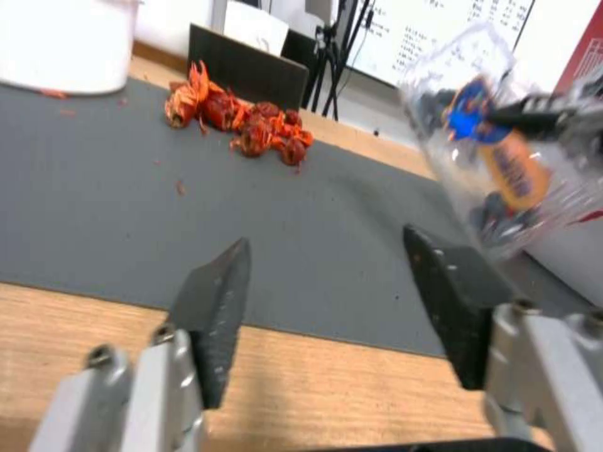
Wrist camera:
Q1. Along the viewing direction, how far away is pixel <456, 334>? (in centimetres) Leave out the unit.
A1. 9.0

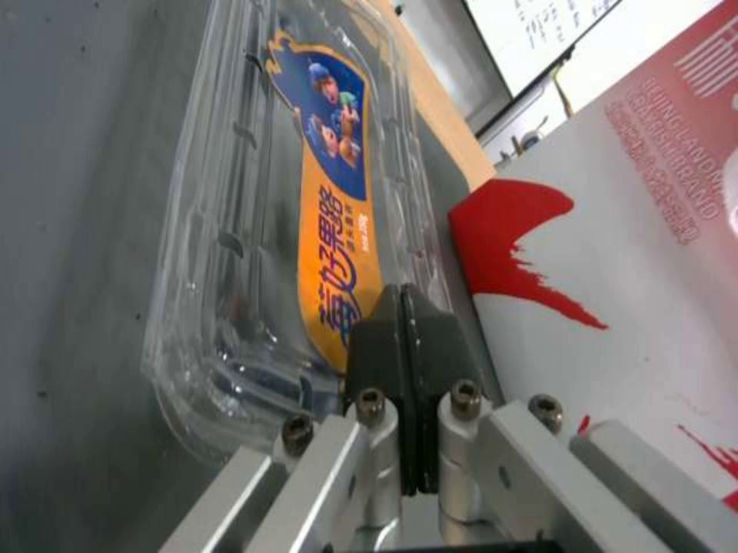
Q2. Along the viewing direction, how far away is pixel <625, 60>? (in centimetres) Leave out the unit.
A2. 274.2

